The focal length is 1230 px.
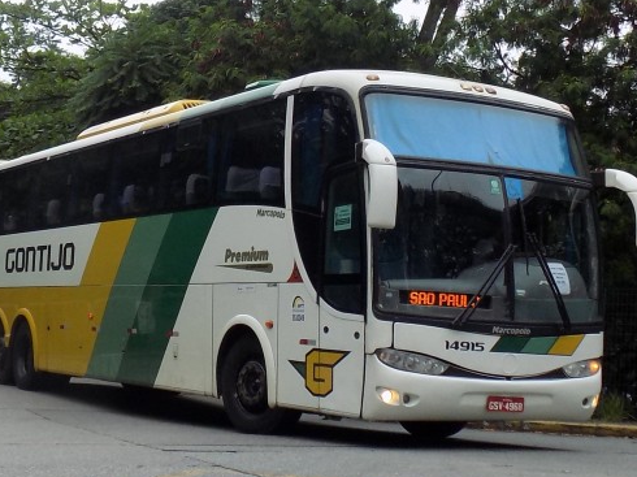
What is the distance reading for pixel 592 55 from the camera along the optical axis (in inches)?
737

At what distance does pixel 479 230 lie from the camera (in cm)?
1107

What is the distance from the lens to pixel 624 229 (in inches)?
694

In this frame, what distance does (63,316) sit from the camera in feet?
56.4

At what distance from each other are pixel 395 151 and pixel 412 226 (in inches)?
28.3

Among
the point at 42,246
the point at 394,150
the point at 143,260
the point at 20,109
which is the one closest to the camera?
the point at 394,150

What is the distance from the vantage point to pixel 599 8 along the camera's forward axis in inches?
747

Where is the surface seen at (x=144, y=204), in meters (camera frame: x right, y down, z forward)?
(-2.10, -0.41, 14.83)

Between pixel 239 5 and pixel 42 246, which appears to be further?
pixel 239 5

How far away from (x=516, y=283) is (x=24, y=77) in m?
25.3

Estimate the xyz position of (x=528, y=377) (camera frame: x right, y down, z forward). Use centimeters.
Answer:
(190, 126, 1120)

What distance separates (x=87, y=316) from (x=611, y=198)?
7551 mm

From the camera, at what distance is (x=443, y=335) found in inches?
422

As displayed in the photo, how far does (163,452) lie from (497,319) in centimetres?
318

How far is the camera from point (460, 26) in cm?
1982

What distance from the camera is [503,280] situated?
1109cm

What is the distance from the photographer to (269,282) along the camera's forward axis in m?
12.2

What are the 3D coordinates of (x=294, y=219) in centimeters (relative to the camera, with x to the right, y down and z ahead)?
(-23, -19, 1179)

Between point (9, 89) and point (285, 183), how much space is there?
22.8 meters

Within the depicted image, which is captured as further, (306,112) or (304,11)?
(304,11)

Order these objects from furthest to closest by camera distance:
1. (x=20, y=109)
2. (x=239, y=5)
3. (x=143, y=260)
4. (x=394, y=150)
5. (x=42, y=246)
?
(x=20, y=109) > (x=239, y=5) > (x=42, y=246) > (x=143, y=260) > (x=394, y=150)

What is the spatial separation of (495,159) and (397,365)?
7.35ft

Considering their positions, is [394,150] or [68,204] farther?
[68,204]
